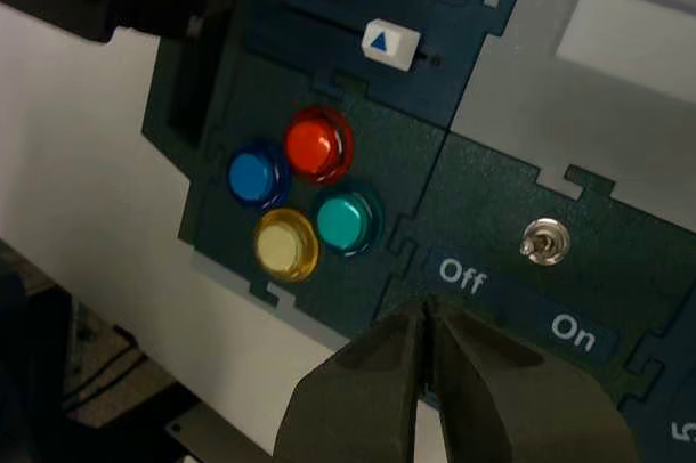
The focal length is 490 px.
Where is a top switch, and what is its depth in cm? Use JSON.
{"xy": [390, 42], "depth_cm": 17.3}
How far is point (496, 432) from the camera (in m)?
0.071
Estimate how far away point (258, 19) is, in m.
0.206
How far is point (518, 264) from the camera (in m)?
0.182
